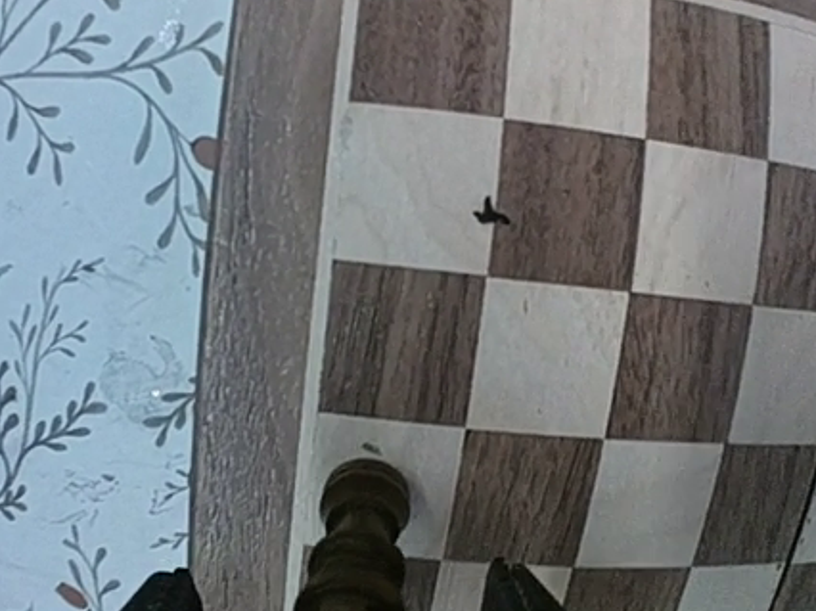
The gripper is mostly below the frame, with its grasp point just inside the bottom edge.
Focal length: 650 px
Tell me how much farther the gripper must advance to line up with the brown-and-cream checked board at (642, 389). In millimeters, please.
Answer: 37 millimeters
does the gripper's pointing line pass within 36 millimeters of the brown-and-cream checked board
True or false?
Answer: False
